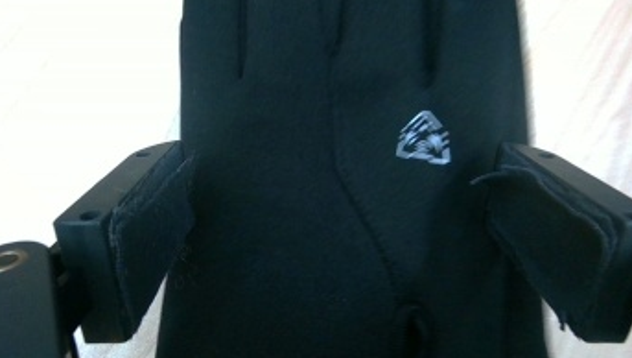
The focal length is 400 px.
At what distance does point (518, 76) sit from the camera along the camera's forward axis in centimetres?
13.0

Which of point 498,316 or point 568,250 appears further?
point 498,316

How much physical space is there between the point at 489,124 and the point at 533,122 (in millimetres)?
18

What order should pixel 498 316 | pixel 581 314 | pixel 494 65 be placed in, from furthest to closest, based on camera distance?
pixel 494 65, pixel 498 316, pixel 581 314

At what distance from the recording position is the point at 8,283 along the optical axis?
2.37 inches

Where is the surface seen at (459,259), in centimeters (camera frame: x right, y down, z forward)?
(3.7, 2.1, 10.5)

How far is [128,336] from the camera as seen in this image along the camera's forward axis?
7.2cm

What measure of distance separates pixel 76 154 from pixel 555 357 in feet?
0.48

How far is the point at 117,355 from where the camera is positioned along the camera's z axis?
0.11m

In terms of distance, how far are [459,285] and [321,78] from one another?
0.07m

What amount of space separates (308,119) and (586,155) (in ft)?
0.30

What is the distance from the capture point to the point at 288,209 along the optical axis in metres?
0.11

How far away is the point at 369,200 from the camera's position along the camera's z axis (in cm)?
10.8

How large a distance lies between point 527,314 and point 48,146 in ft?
0.48

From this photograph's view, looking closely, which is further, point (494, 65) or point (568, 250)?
point (494, 65)

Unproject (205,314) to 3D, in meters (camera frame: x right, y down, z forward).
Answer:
(-0.027, 0.034, 0.099)

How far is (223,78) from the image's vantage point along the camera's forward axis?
0.394 ft

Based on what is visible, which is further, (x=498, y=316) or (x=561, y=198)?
(x=498, y=316)

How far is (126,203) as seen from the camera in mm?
73

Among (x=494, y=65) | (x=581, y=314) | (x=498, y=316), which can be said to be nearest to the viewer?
(x=581, y=314)

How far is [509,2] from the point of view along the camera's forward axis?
0.454 feet

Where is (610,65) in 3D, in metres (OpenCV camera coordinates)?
(0.105, -0.040, 0.141)

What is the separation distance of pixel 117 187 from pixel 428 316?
7.8 cm
